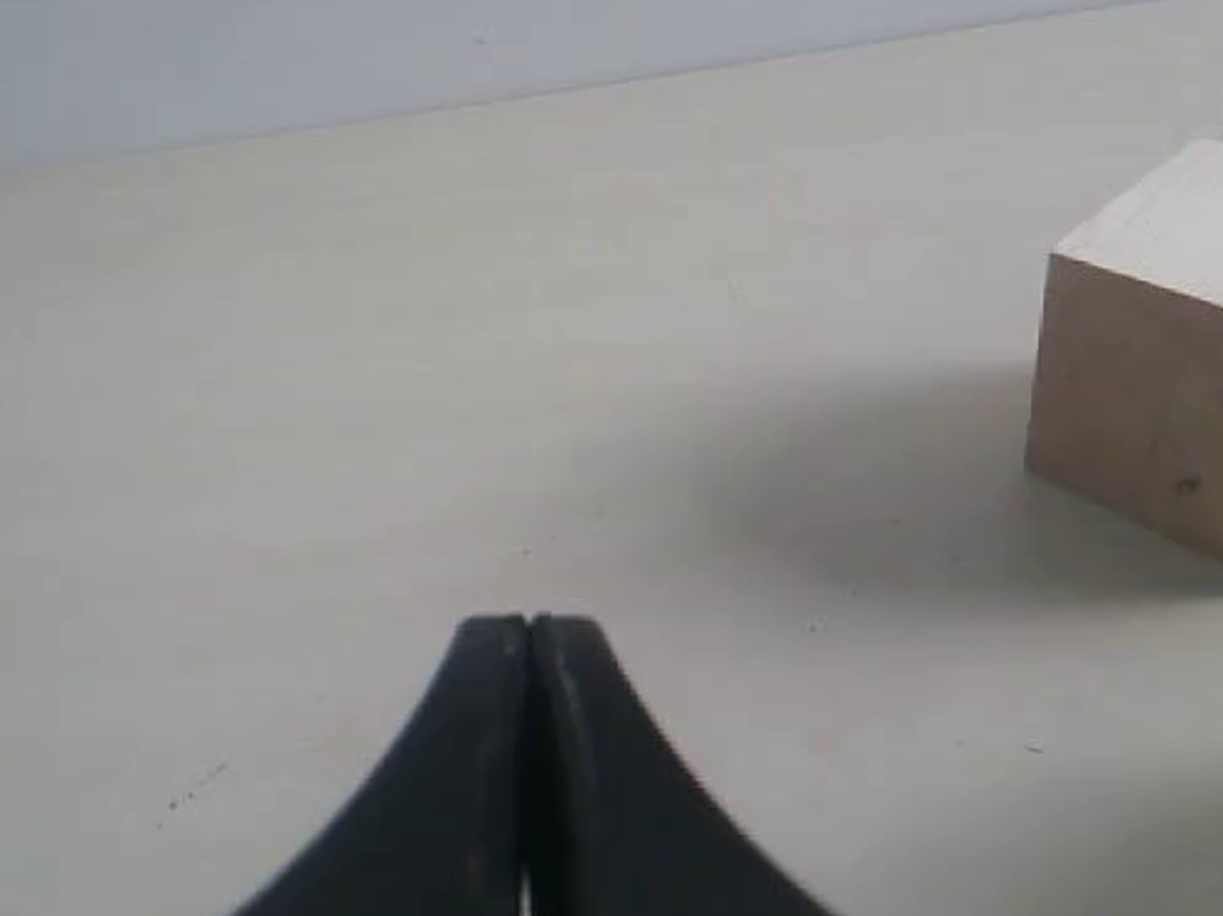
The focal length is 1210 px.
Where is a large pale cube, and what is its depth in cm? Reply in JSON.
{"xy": [1197, 353], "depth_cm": 31.3}
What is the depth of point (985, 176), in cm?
52.1
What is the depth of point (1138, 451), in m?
0.342
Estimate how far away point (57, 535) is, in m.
0.415
